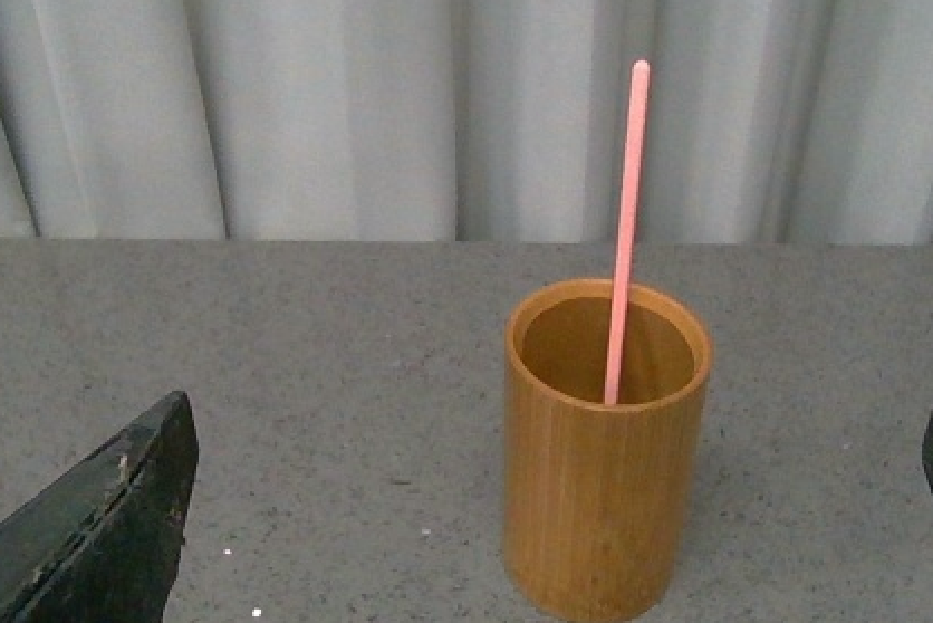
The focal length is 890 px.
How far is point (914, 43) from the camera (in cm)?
59.3
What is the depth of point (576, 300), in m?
0.388
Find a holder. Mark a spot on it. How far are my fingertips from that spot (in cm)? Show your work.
Where the fingertips would meet: at (539, 415), depth: about 10.0 cm
Holder: at (608, 483), depth: about 34.0 cm
Ahead = object depth - fingertip depth = 34.0 - 10.0 = 24.0 cm
Right of the fingertips: about 4.5 cm
Down from the fingertips: about 8.0 cm
Total distance = sqrt(ahead^2 + right^2 + down^2) = sqrt(24.0^2 + 4.5^2 + 8.0^2) = 25.7 cm
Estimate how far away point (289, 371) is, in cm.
53.4
